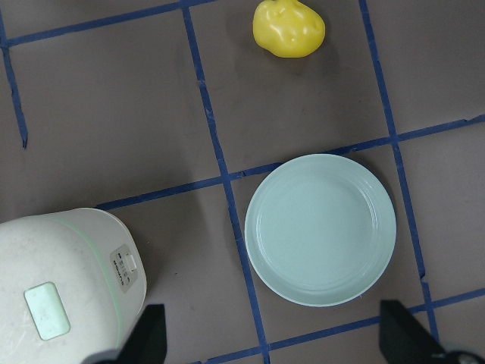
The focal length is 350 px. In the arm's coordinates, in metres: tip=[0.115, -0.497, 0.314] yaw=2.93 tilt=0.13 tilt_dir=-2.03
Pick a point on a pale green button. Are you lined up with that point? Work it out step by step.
Pale green button: pixel (42, 299)
Spot straight below the gripper: (247, 234)
Error right in the image: about -0.174 m
Error up in the image: about -0.030 m
Image right, in the arm's axes = (cos(yaw), sin(yaw)) = (cos(2.93), sin(2.93)) = (-0.978, 0.210)
Image up, in the arm's axes = (-sin(yaw), cos(yaw)) = (-0.210, -0.978)
Move = error right * image right + error up * image up = -0.174 * (-0.978, 0.210) + (-0.030) * (-0.210, -0.978) = (0.176, -0.007) m
Goal = tip + move = (0.115, -0.497) + (0.176, -0.007) = (0.291, -0.504) m
Length of the move = sqrt(0.176^2 + (-0.007)^2) = 0.176 m
Lined up (within 0.02 m)? 0.176 >= 0.02, so no
